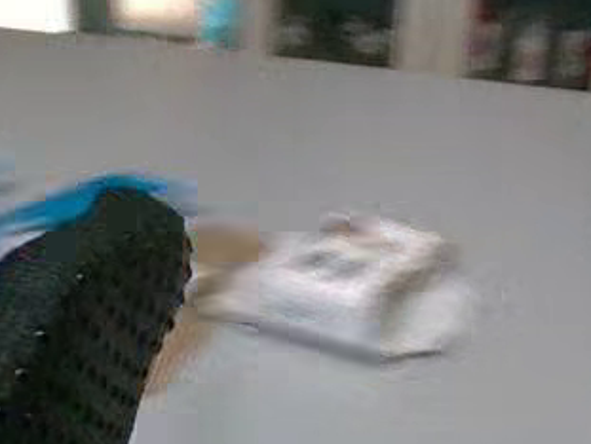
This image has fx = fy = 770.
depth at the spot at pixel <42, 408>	0.07 meters
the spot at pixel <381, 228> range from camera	0.42 meters
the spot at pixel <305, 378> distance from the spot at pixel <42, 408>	0.27 meters
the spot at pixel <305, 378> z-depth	0.34 meters
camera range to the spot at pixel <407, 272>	0.39 meters
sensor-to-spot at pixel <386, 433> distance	0.30 meters
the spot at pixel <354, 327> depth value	0.36 meters
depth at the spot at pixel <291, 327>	0.35 meters
